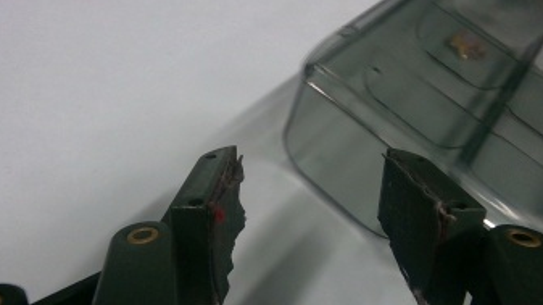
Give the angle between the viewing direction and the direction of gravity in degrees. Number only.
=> 35
